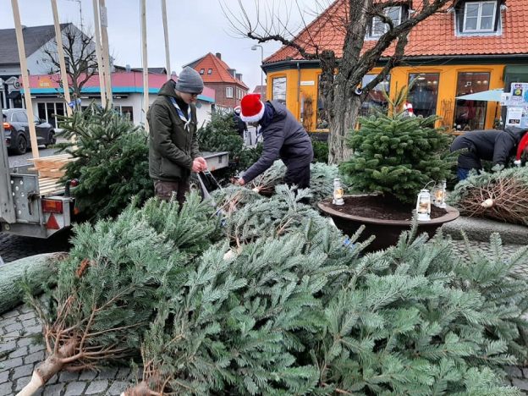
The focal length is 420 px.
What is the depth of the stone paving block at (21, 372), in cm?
223.9
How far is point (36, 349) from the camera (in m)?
2.477
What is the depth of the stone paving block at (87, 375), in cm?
207.1
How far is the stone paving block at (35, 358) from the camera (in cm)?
238.9
